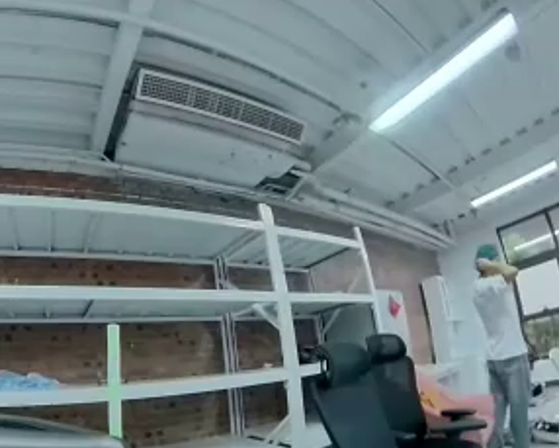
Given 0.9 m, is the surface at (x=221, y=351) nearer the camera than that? No
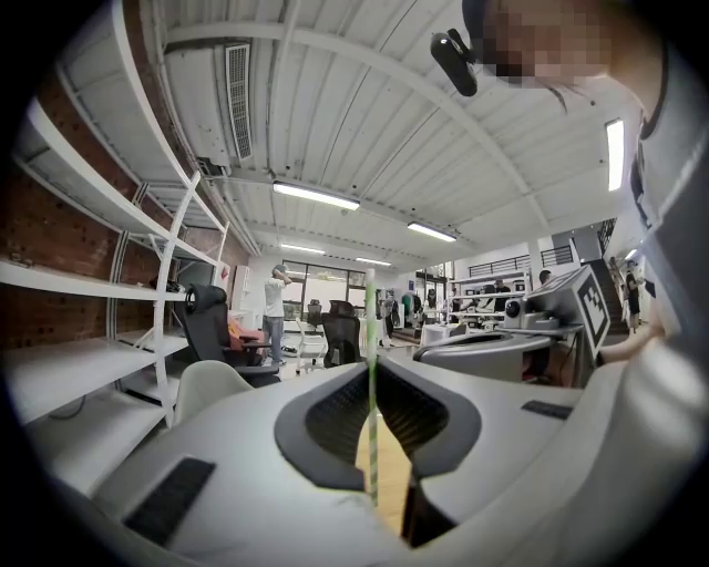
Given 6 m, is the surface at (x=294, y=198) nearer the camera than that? Yes
